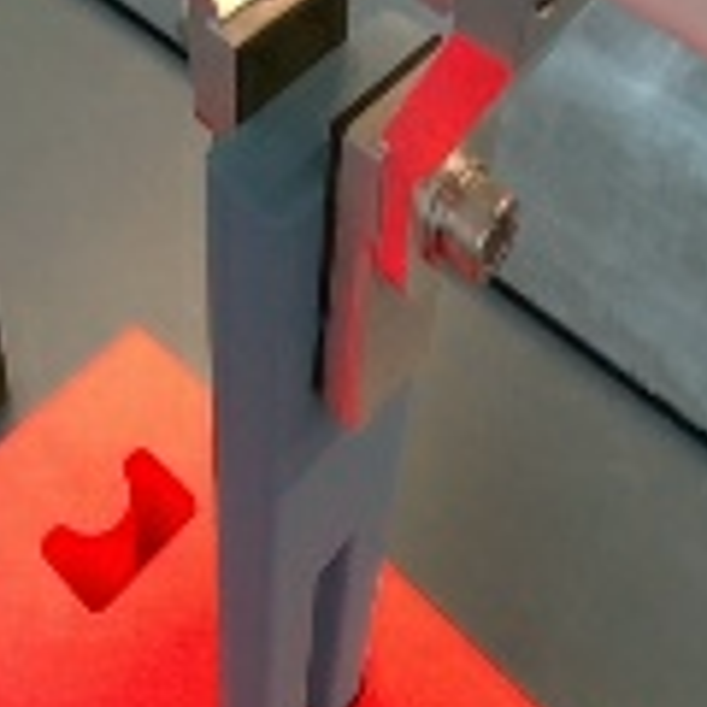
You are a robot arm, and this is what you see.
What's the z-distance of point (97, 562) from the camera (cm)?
26.0 cm
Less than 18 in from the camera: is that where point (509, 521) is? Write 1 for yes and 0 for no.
1
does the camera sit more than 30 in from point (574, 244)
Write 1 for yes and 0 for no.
0
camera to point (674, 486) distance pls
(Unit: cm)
35.7 cm
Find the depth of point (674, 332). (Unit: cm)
37.5 cm
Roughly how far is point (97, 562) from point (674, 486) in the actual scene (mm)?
217 mm
